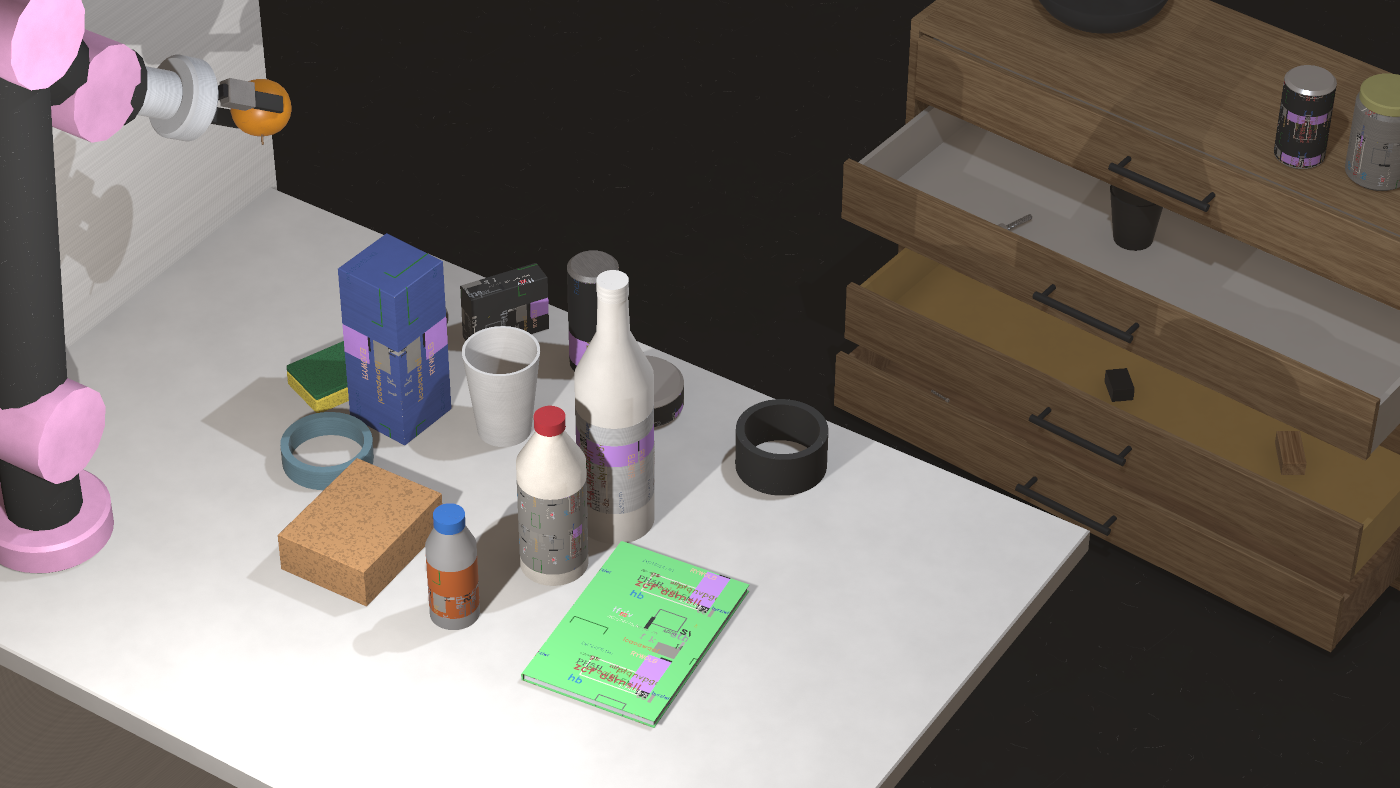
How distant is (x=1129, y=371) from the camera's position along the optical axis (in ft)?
15.049

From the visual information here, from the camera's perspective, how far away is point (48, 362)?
3054mm

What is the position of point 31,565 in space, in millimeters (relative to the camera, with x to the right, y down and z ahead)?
(-648, 166, 3161)

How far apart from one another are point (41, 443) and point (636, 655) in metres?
0.593

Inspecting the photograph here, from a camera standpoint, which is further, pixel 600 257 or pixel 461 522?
pixel 600 257

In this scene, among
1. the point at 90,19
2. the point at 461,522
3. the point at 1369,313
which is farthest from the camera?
the point at 1369,313

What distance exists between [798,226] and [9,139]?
228.3cm

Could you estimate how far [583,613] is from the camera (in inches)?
122.85

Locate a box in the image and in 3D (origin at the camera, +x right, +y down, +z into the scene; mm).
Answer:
(359, 532), at (-329, 134, 3151)

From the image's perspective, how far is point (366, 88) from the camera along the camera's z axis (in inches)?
209.87

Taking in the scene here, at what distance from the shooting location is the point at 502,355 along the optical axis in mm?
3318

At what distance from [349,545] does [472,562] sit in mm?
138

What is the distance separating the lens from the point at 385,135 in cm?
523.1

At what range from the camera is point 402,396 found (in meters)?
3.277

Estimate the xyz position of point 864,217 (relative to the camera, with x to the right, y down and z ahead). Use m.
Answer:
(0.225, -0.241, 4.454)

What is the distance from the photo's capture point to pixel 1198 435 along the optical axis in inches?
176.50

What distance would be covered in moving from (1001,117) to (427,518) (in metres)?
1.499

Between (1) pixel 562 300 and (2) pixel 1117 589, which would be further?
(1) pixel 562 300
